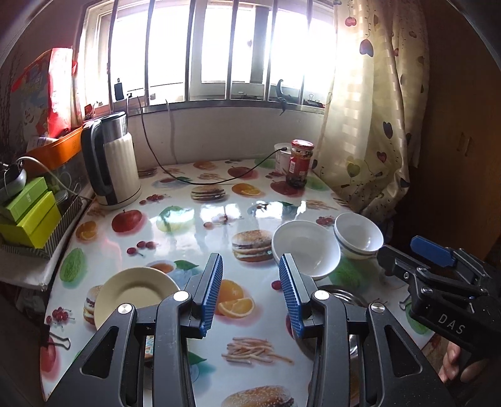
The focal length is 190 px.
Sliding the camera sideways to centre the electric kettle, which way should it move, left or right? left
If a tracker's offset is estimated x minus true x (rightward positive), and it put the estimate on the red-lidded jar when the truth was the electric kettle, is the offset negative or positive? positive
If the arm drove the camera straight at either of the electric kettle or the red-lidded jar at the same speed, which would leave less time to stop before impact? the electric kettle
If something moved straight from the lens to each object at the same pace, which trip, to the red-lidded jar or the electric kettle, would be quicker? the electric kettle
